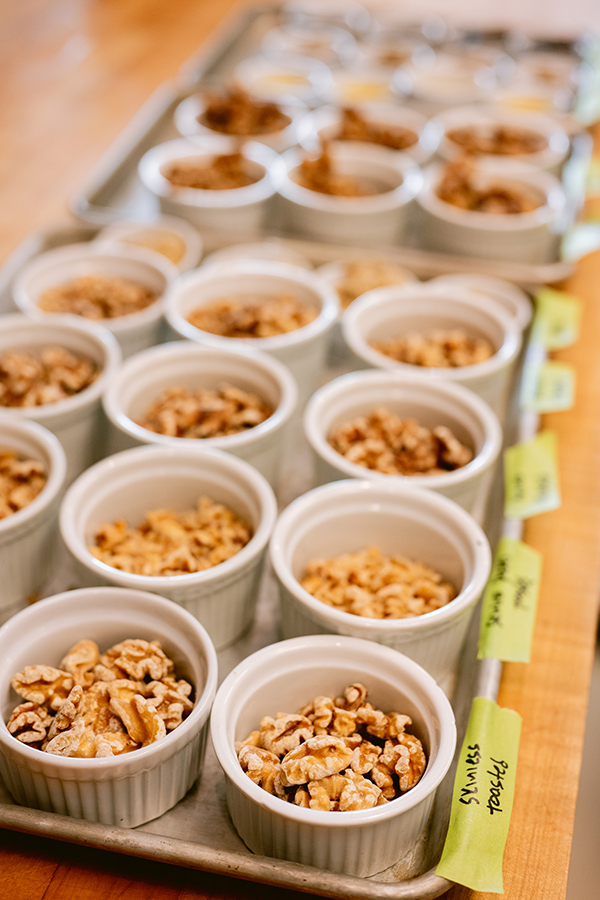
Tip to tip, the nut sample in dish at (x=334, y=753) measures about 7 cm.
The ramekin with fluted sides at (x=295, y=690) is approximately 9 cm in width.
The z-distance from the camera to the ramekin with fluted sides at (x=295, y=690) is 52 cm.
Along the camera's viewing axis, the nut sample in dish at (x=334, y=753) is 48 cm out.
